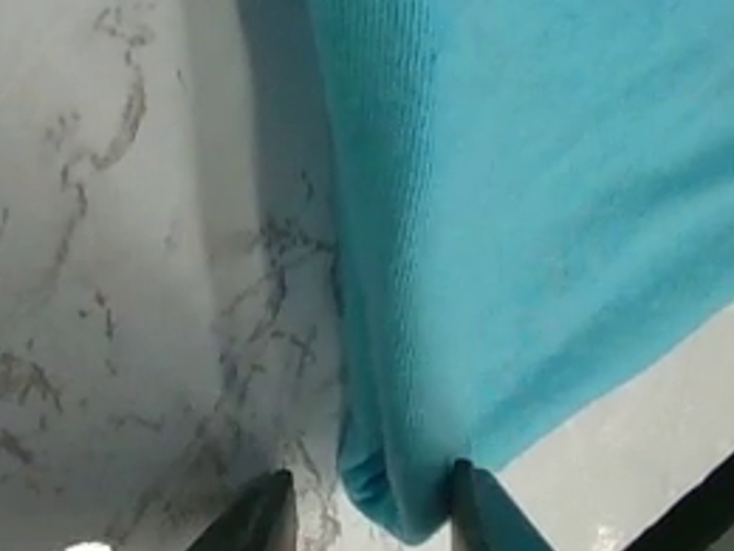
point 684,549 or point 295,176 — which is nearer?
point 295,176

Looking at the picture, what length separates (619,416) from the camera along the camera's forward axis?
0.22m

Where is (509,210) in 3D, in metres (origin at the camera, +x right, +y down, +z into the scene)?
(0.018, -0.008, 0.137)

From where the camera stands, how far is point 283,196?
0.409 ft

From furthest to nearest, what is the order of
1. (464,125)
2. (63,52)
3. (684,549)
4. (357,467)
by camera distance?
(684,549), (357,467), (464,125), (63,52)

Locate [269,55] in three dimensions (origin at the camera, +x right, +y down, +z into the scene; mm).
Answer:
(-10, -22, 114)

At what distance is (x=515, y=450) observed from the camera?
6.65 inches

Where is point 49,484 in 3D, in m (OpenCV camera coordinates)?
(-0.035, 0.023, 0.121)

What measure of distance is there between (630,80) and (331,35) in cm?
5.1

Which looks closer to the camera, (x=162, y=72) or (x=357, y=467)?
(x=162, y=72)

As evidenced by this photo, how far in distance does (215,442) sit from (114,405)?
19mm

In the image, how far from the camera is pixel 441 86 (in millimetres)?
116

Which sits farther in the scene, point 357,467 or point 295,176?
point 357,467

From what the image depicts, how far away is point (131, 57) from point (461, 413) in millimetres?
71

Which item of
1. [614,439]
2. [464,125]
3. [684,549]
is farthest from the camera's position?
[684,549]

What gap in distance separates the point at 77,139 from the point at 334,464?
0.07 meters

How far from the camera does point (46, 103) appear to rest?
0.10m

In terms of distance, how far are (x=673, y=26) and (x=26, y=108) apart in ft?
0.28

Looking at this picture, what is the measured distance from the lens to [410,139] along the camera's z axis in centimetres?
11.6

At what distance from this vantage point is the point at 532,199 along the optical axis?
0.14 m

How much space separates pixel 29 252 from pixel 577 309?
0.277 ft

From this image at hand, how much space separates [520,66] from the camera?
0.414 feet

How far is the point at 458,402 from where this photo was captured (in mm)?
149
